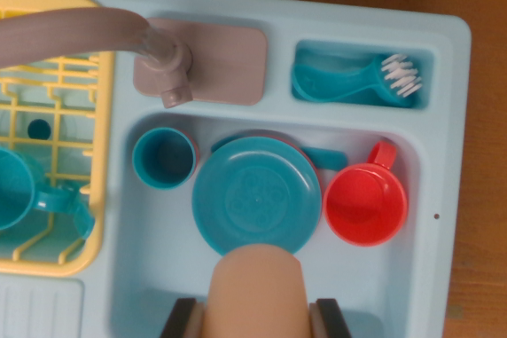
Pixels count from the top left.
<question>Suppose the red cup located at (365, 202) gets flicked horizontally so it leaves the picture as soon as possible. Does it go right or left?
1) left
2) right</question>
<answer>2</answer>
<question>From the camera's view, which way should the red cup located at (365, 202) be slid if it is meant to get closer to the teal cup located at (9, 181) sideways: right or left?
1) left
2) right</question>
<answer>1</answer>
